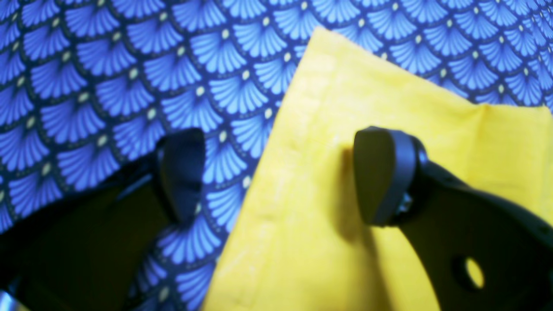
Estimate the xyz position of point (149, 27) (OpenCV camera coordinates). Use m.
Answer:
(-0.076, -0.075, 0.134)

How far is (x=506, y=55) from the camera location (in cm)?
16.0

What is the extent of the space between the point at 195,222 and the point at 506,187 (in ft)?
0.570

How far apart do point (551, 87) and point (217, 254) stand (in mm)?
243

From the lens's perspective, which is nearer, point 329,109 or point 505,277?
point 505,277

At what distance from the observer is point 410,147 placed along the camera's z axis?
0.073 meters

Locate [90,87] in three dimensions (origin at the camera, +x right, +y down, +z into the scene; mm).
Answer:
(-102, -38, 124)

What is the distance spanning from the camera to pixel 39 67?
0.124 metres

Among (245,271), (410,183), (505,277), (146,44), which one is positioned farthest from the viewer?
(146,44)

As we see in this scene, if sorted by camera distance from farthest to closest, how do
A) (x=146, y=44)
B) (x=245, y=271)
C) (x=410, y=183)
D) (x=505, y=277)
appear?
(x=146, y=44), (x=245, y=271), (x=410, y=183), (x=505, y=277)

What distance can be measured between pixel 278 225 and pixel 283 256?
0.59 inches

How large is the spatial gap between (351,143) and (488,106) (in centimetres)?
9.5

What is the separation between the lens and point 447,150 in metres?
0.138

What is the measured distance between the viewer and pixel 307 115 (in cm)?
13.2

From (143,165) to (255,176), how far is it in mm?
58

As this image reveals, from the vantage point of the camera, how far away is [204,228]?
0.379 feet

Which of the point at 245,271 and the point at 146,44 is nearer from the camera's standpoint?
the point at 245,271

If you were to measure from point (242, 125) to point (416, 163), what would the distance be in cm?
8.7

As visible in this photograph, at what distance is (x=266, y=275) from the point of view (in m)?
0.112

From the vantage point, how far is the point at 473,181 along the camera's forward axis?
13.4cm

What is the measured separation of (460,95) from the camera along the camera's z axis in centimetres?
14.7

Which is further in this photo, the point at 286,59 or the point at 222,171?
the point at 286,59

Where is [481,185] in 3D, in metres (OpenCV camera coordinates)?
(0.115, 0.016, 0.133)
